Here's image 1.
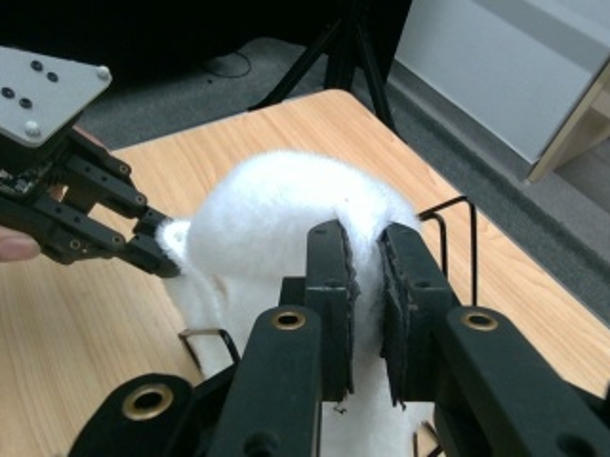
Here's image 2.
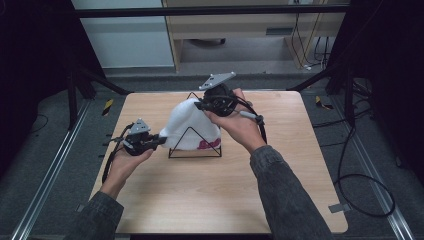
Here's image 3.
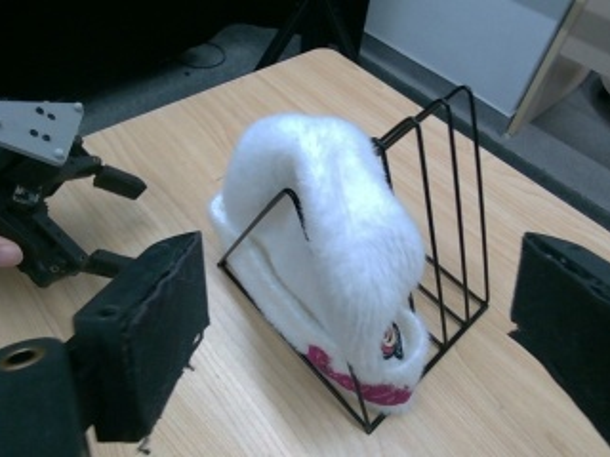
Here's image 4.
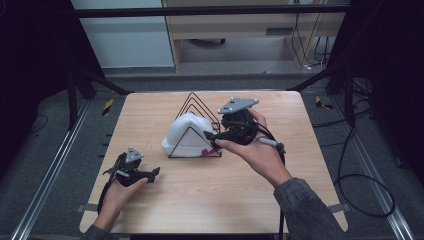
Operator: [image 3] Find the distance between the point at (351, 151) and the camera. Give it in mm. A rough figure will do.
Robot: Approximately 187 mm
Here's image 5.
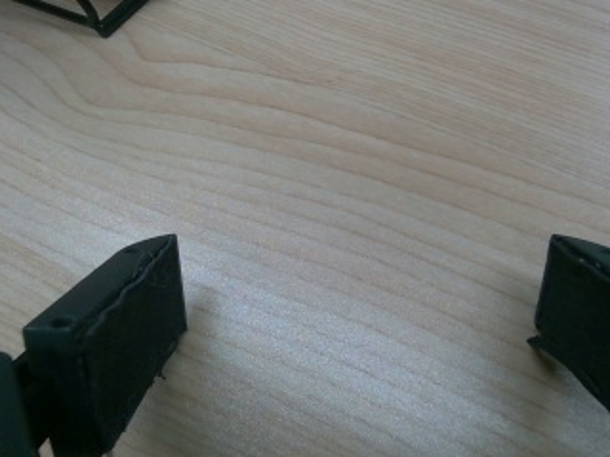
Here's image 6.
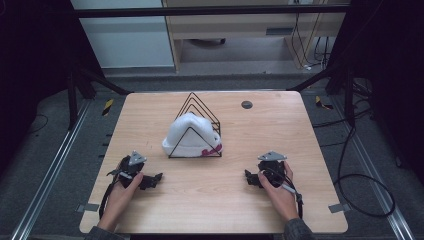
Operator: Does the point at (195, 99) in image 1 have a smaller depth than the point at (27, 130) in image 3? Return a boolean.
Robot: False
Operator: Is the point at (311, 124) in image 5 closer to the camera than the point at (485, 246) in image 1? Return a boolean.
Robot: True
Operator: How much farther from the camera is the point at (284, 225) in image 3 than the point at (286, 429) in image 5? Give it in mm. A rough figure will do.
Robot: 166 mm
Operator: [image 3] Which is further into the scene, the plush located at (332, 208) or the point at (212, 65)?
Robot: The point at (212, 65)
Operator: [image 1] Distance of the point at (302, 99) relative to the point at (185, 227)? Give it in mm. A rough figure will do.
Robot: Approximately 354 mm
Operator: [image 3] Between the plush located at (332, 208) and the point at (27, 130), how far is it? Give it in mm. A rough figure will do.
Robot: Approximately 215 mm
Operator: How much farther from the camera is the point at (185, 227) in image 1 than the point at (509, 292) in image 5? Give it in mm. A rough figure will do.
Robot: 171 mm
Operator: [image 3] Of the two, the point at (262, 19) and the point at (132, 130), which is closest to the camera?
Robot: The point at (132, 130)
